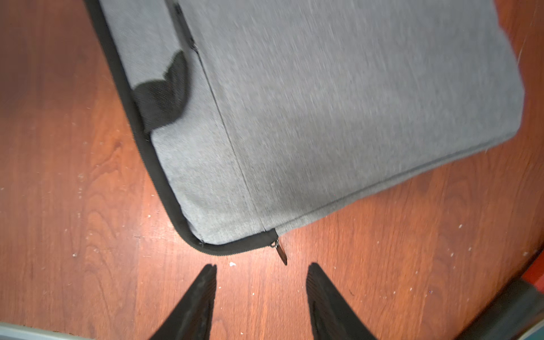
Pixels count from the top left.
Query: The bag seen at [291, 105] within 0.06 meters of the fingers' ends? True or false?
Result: False
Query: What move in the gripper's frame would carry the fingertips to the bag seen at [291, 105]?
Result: Right: 0.019 meters, up: 0.062 meters, forward: 0.097 meters
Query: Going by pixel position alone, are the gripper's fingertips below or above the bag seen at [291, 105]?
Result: Below
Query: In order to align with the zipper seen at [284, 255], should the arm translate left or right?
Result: Right
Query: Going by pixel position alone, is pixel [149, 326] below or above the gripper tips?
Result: Below
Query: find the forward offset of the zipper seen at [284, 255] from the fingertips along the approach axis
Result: 0.073 meters
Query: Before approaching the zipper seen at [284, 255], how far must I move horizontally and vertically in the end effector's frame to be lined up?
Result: Right: 0.016 meters, down: 0.070 meters
